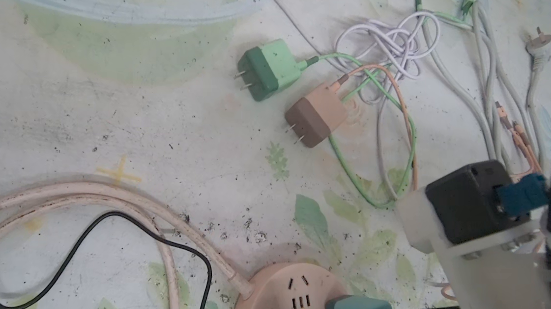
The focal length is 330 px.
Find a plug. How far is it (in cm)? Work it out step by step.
Position in the image: (314, 117)
Opposite edges: (294, 131), (340, 100)
Span in the image = √((340 − 294)² + (131 − 100)²) = 55 px
True span ≈ 5.2 cm
Depth = focal length × true span ÷ span in the image = 330 × 5.2 ÷ 55 = 31.2 cm
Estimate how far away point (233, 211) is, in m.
0.283
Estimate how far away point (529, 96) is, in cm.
49.9
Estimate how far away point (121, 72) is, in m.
0.273
